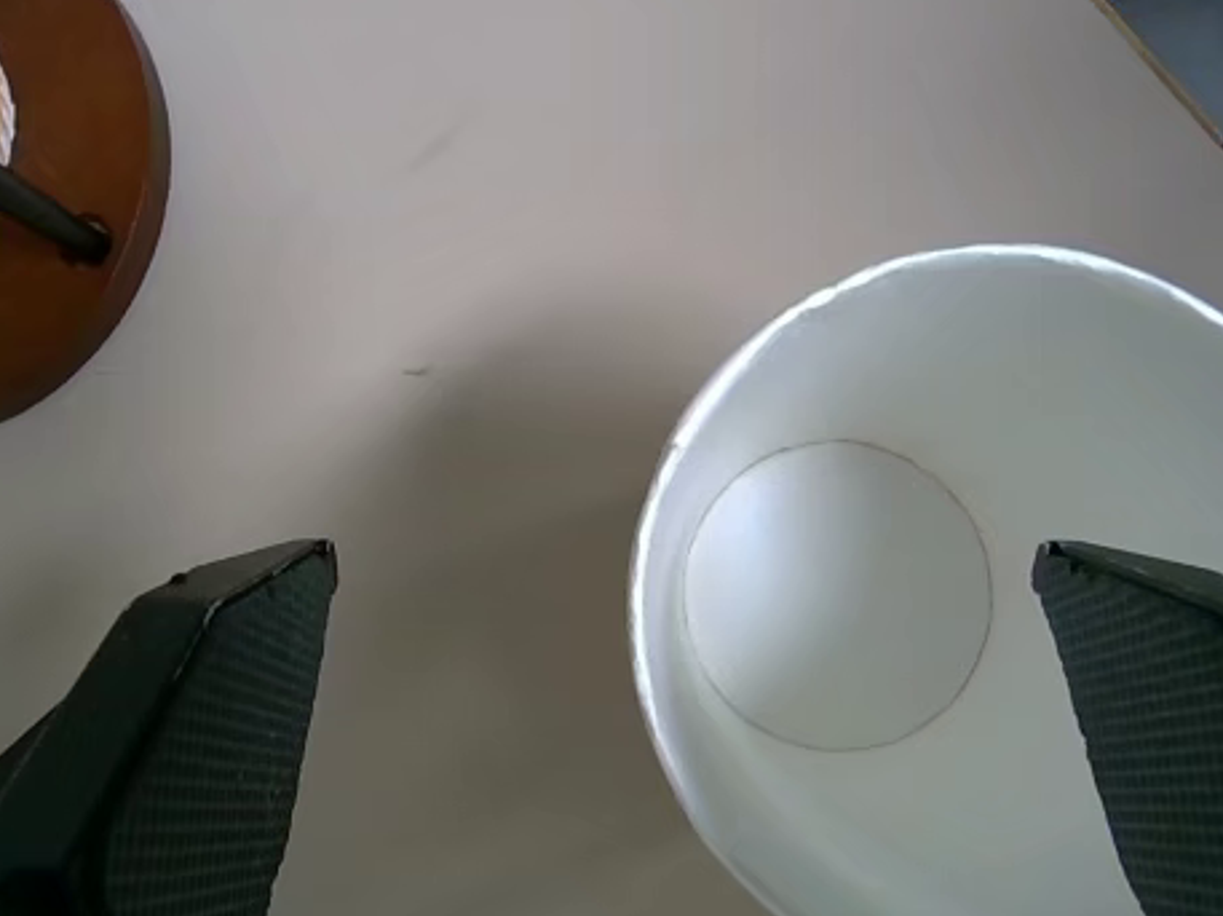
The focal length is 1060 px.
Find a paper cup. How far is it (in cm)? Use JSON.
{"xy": [852, 678], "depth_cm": 18.7}
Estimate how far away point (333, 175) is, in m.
0.198
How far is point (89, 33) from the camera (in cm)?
19.4
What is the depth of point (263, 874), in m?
0.084
